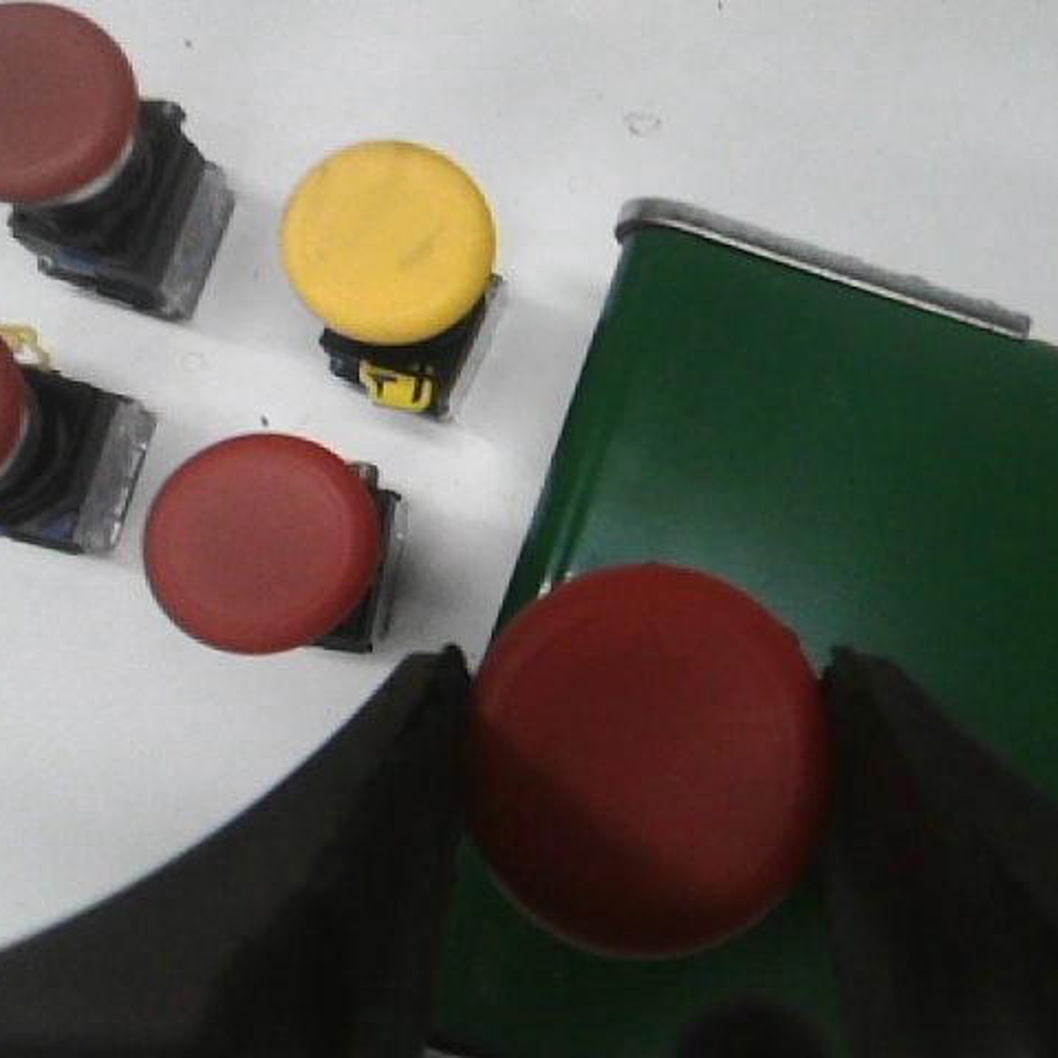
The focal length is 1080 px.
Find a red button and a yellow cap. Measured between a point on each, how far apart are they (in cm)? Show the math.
Red button: pixel (649, 728), depth ≈ 11.7 cm
Yellow cap: pixel (389, 225), depth ≈ 19.4 cm
Gap across the image ≈ 8.6 cm
Depth gap = 19.4 - 11.7 = 7.7 cm
Straight-line distance = √(gap across the image² + depth gap²) = √(8.6² + 7.7²) = 11.5 cm
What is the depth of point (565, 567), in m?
0.195
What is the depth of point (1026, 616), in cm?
20.1
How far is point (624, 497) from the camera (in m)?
0.196
